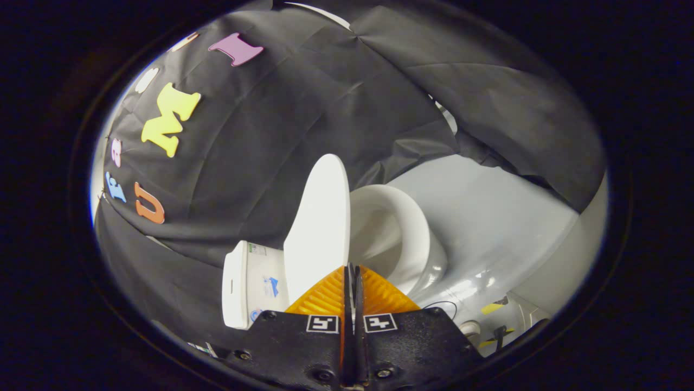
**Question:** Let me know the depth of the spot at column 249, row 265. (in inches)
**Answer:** 17.6 in

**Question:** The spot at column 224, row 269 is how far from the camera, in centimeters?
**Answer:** 48.2 cm

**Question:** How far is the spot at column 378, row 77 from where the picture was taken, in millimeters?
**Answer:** 577 mm

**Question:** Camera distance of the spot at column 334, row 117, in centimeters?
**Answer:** 76.4 cm

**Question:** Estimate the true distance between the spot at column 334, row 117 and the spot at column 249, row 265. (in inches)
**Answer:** 31.7 in

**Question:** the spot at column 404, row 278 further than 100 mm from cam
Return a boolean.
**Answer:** true

